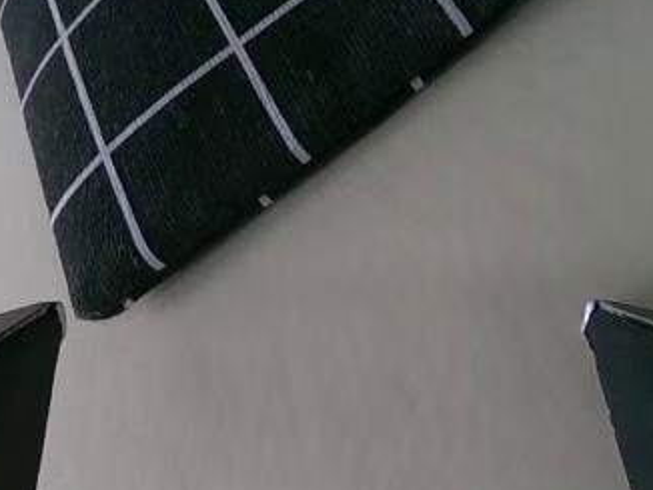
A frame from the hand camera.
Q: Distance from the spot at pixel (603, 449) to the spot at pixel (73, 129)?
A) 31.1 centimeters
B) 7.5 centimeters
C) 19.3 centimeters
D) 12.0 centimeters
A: D
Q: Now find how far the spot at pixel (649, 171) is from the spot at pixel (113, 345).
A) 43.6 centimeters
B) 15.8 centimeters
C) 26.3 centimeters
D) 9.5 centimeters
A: D
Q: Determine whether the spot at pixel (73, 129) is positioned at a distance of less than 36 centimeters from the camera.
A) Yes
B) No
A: A
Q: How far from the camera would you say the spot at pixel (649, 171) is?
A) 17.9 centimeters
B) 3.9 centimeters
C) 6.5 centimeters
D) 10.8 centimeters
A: D
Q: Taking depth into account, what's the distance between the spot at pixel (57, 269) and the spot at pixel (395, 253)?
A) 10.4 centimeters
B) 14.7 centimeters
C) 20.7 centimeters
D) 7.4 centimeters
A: D
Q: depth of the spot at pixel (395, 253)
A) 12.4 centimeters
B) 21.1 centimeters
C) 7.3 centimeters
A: A
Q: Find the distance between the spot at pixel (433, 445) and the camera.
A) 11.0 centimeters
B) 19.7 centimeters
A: A
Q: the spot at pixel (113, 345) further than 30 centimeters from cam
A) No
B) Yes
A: A
